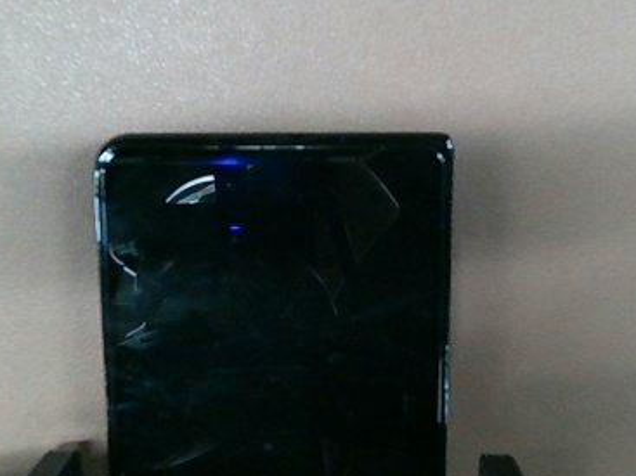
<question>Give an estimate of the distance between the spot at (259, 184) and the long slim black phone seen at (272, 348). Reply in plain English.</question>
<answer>approx 3.2 cm</answer>
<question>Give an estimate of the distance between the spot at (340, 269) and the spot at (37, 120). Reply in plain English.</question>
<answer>approx 6.6 cm</answer>
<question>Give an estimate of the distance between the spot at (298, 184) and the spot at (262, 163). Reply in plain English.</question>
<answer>approx 0.8 cm</answer>
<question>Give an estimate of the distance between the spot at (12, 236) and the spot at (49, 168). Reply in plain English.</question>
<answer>approx 1.6 cm</answer>
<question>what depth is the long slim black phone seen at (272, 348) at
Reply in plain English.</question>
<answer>Somewhere near 13.2 cm.</answer>
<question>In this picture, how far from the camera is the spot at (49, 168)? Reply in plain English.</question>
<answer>That's 13.4 cm.</answer>
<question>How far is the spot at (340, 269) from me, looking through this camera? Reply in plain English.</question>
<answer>That's 13.1 cm.</answer>
